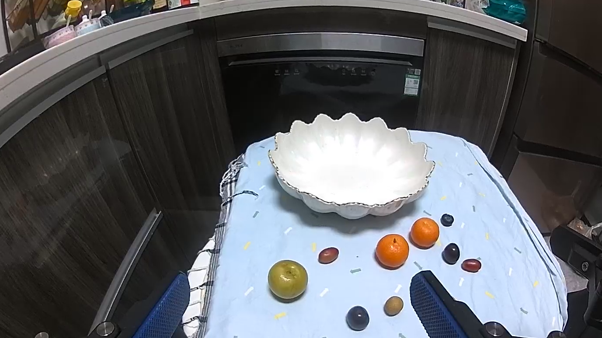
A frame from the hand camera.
grip width for the green apple	4.6 cm
the white scalloped bowl near (352, 168) to the blueberry near (357, 315) dist	30.2 cm
front-most of the white scalloped bowl, the blueberry near (357, 315)	the blueberry
